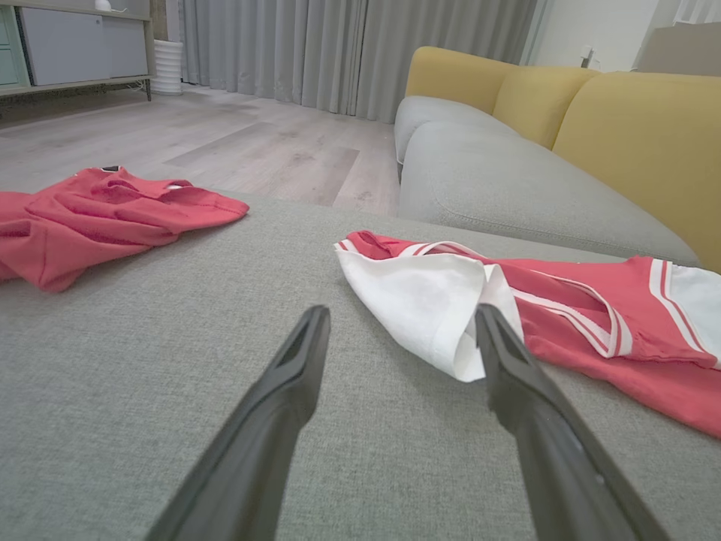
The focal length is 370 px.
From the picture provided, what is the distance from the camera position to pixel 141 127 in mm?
2025

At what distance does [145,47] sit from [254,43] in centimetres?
117.8

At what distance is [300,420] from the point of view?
82 millimetres

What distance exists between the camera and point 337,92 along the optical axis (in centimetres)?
347.7

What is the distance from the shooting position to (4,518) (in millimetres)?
139

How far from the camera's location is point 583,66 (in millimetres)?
1972

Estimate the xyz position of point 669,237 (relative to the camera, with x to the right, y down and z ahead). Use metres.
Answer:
(0.605, -0.068, 0.651)

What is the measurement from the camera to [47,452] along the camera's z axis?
0.161m

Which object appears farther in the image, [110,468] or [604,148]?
[604,148]

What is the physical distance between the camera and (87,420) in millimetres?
174

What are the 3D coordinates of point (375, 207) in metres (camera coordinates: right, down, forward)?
(0.067, -0.261, 1.531)

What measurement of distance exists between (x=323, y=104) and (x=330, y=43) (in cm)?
50.3

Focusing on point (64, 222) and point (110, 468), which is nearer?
point (110, 468)

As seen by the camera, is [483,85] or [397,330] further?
[483,85]

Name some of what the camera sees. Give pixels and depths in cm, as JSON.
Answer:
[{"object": "garment", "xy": [671, 376], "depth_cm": 22.1}]

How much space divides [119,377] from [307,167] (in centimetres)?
176.0

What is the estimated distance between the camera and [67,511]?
0.143m

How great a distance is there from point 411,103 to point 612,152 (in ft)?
4.616
